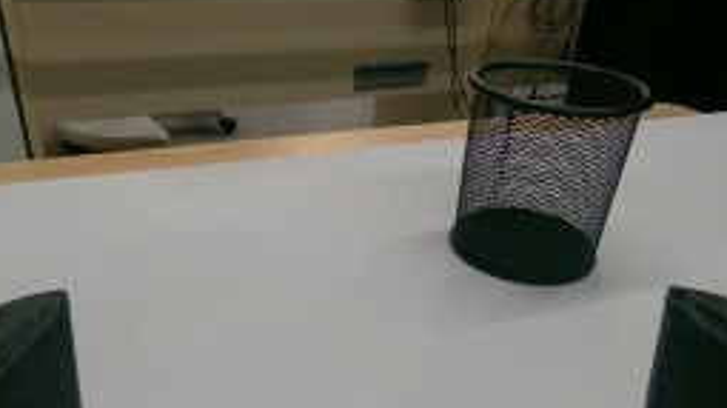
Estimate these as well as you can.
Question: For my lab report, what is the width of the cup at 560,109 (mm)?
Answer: Probably around 74 mm.

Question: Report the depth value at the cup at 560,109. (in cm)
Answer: I'd say 28.2 cm.

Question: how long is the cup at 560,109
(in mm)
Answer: It comes to about 128 mm.

